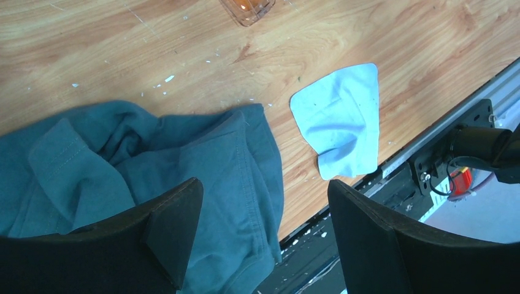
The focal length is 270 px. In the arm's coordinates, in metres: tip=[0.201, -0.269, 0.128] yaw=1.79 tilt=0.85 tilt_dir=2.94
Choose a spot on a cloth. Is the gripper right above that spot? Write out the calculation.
Cloth: at (335, 106)
Where the gripper would land: (223, 161)
Offset right in the image ≈ 0.136 m
Offset up in the image ≈ 0.052 m
Image right, in the arm's axes = (cos(yaw), sin(yaw)) = (cos(1.79), sin(1.79)) = (-0.217, 0.976)
Image up, in the arm's axes = (-sin(yaw), cos(yaw)) = (-0.976, -0.217)
Move = offset right × image right + offset up × image up = 0.136 × (-0.217, 0.976) + 0.052 × (-0.976, -0.217) = (-0.080, 0.121) m
Target = tip + move = (0.201, -0.269) + (-0.080, 0.121) = (0.121, -0.148) m
Length of the move = √((-0.080)² + 0.121²) = 0.145 m
Lined up (within 0.02 m)? 0.145 ≥ 0.02, so no
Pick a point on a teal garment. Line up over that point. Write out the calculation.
Teal garment: at (121, 153)
Where the gripper would land: (223, 161)
Offset right in the image ≈ -0.077 m
Offset up in the image ≈ 0.007 m
Image right, in the arm's axes = (cos(yaw), sin(yaw)) = (cos(1.79), sin(1.79)) = (-0.217, 0.976)
Image up, in the arm's axes = (-sin(yaw), cos(yaw)) = (-0.976, -0.217)
Move = offset right × image right + offset up × image up = -0.077 × (-0.217, 0.976) + 0.007 × (-0.976, -0.217) = (0.010, -0.077) m
Target = tip + move = (0.201, -0.269) + (0.010, -0.077) = (0.211, -0.346) m
Length of the move = √(0.010² + (-0.077)²) = 0.078 m
Lined up before the move (within 0.02 m)? 0.078 ≥ 0.02, so no
